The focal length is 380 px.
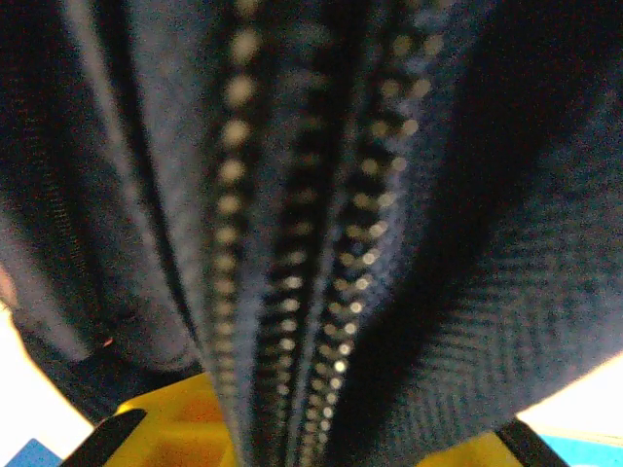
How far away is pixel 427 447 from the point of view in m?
0.06

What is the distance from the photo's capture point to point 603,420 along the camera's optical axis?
14.9 cm

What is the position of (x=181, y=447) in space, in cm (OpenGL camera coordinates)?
(-2.0, -3.4, -6.0)

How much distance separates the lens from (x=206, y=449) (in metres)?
0.06

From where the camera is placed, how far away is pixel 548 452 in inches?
2.12

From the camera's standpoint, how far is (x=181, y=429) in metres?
0.06

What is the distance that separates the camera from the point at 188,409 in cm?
6.9

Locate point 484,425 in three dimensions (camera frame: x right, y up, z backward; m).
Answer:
(0.022, -0.025, -0.048)

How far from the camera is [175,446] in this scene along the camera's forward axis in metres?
0.06

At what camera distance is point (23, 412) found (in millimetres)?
679

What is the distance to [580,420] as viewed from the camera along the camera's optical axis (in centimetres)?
15.5
